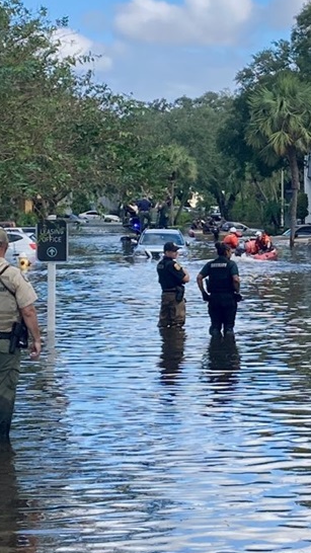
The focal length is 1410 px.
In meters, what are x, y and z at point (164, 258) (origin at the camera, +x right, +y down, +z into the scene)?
(0.14, -0.27, 21.09)

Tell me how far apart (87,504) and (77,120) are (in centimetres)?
1415

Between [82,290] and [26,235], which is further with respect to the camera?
[26,235]

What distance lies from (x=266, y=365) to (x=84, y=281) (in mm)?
19236

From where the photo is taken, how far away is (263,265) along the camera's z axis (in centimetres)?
4500

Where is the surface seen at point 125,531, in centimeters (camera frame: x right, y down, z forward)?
(-18, 148, 821)

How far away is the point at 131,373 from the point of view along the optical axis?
53.2 feet

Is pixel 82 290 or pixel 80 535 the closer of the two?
pixel 80 535

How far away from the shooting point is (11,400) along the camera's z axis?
1081 cm

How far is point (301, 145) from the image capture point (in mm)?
67822

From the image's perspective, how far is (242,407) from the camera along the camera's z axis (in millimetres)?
13361

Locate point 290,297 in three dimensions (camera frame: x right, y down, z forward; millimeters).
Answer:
(2853, 440, 29738)

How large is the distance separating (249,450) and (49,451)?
1561 mm

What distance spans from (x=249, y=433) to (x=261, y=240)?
1462 inches

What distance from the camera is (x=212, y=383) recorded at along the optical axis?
15.3 meters

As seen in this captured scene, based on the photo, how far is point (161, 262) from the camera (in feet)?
69.8

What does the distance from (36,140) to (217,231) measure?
57.1 metres

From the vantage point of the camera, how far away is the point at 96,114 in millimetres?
23483

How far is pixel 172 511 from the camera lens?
871 centimetres

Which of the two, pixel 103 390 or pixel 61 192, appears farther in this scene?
pixel 61 192

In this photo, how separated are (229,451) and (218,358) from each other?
6910 millimetres

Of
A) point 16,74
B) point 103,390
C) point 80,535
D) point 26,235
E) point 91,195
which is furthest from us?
point 26,235

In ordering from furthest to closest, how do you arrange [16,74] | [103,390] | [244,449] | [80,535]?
[16,74]
[103,390]
[244,449]
[80,535]
